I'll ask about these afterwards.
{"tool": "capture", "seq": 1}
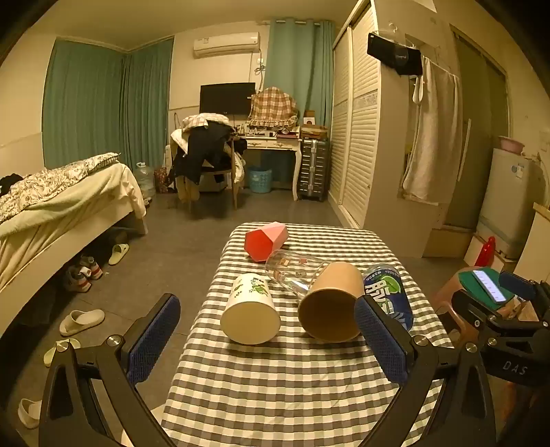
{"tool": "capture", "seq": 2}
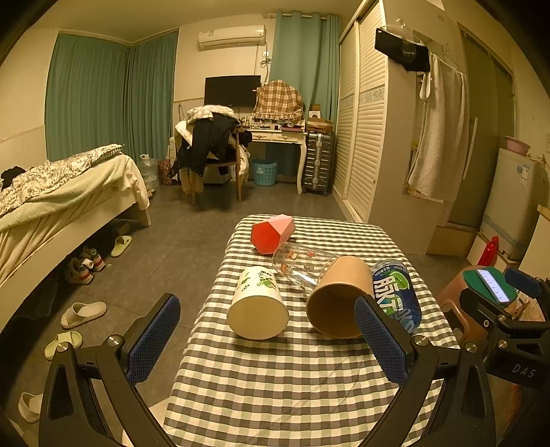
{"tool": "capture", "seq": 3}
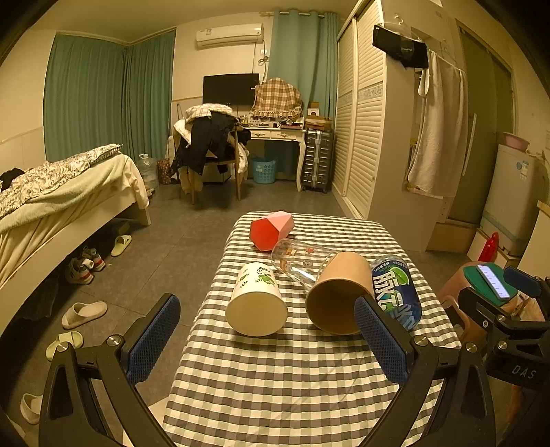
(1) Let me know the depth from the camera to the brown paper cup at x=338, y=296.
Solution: Approximately 0.278 metres
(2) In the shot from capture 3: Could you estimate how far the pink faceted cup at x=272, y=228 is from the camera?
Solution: Approximately 0.380 metres
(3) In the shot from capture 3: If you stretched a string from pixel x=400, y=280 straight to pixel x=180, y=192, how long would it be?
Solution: Approximately 2.367 metres
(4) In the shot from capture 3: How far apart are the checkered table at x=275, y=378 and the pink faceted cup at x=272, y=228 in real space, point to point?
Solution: Approximately 0.252 metres
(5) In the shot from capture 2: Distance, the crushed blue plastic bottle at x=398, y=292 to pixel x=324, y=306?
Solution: Approximately 0.100 metres
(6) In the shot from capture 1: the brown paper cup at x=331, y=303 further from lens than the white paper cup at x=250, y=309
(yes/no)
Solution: Yes
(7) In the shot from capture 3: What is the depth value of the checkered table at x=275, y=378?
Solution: Approximately 0.189 metres
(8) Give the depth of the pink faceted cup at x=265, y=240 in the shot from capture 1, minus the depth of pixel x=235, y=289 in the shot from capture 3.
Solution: 0.147 metres
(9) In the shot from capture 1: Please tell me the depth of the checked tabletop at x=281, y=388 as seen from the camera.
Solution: Approximately 0.187 metres
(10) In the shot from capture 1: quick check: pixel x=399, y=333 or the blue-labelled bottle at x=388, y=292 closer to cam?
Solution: Pixel x=399, y=333
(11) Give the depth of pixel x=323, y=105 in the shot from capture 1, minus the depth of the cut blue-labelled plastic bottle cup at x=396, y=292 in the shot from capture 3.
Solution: 1.999 metres
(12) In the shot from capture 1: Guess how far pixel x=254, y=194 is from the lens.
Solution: Approximately 2.503 metres
